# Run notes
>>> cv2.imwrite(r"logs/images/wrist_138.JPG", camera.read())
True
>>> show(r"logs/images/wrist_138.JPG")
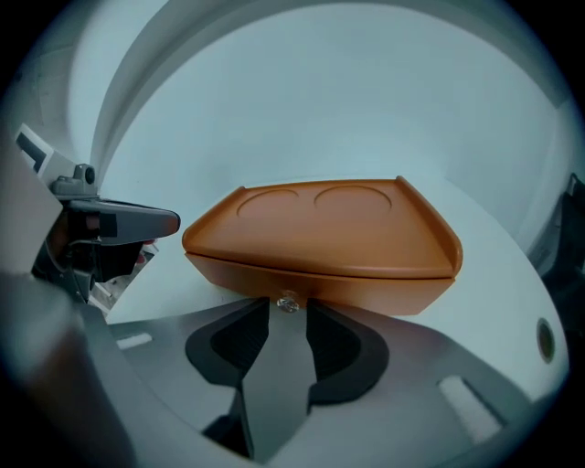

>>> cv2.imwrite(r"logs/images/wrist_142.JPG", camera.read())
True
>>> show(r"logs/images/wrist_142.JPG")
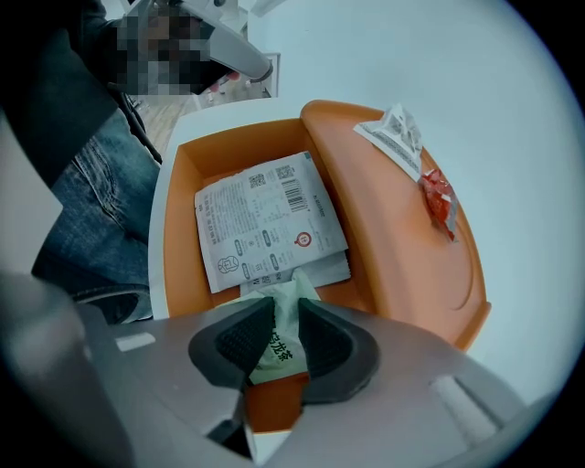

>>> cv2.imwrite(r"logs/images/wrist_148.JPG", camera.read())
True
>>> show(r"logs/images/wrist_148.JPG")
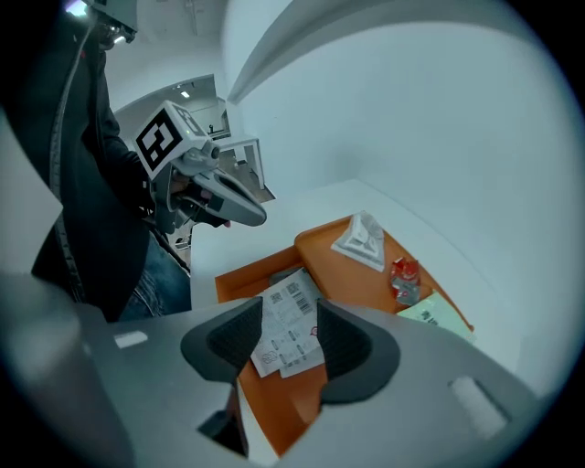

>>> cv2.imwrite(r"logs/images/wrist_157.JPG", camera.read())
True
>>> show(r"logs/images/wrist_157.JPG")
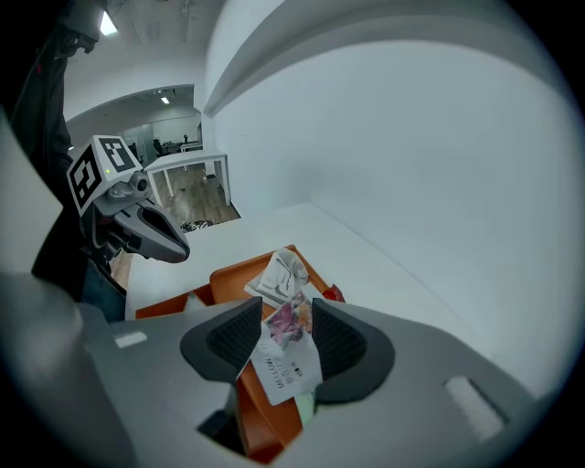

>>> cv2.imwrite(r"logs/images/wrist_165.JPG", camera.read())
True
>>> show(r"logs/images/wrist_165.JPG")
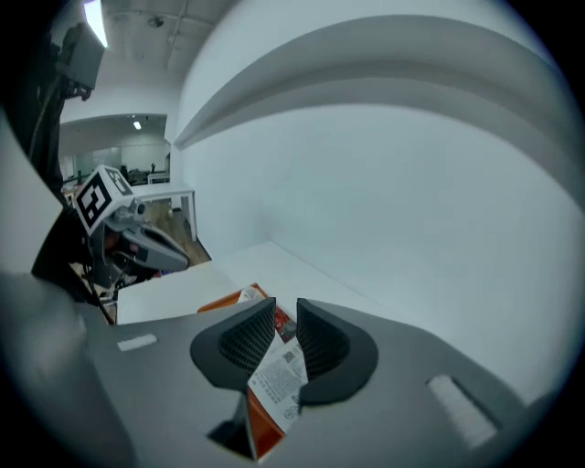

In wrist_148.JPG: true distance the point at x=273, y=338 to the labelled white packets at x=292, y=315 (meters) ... 0.04
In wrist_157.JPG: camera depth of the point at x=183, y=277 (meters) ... 0.23
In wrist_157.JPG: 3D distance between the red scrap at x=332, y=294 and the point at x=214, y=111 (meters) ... 3.00
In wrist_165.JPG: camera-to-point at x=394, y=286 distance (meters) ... 0.34
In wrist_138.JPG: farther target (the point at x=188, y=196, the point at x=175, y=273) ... point at x=188, y=196
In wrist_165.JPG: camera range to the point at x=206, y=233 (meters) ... 1.43
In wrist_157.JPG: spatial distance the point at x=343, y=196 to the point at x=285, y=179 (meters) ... 0.34
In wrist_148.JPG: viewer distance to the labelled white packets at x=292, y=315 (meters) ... 0.16
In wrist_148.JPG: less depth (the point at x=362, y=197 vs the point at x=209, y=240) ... point at x=209, y=240
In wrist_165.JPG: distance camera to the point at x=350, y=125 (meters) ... 0.33
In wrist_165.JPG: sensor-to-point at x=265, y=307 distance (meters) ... 0.09
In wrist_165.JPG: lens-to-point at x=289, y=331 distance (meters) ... 0.21
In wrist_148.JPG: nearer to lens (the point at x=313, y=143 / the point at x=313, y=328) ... point at x=313, y=328
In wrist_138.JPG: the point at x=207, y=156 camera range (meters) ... 0.48
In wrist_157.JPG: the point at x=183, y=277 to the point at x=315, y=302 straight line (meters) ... 0.27
